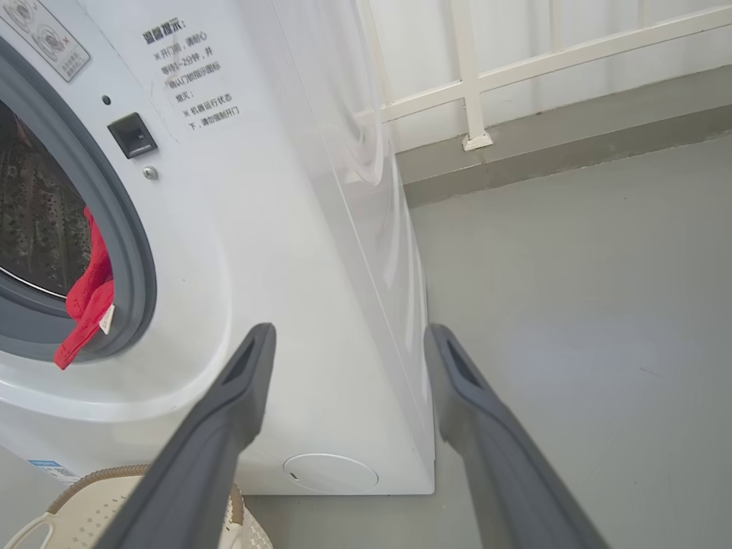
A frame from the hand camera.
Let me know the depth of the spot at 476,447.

0.073 m

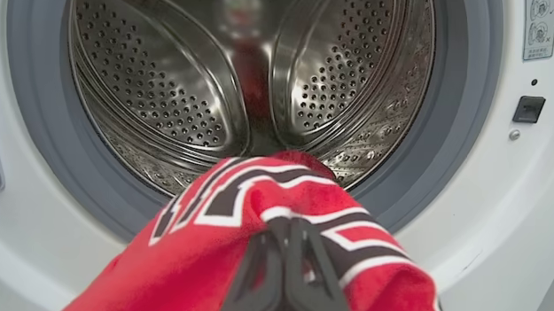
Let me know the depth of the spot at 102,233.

0.298 m

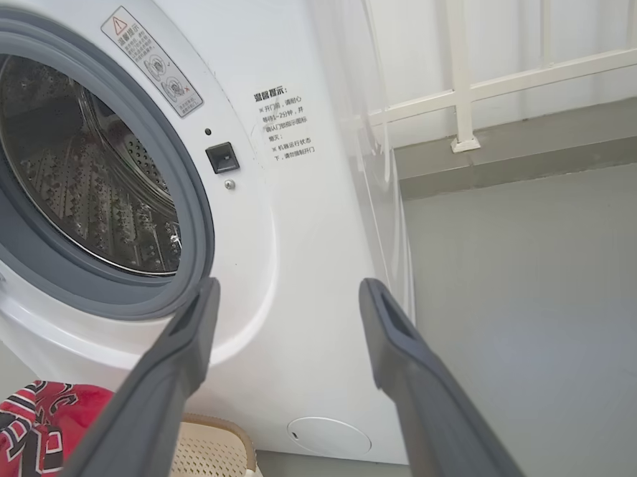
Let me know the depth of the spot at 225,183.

0.253 m

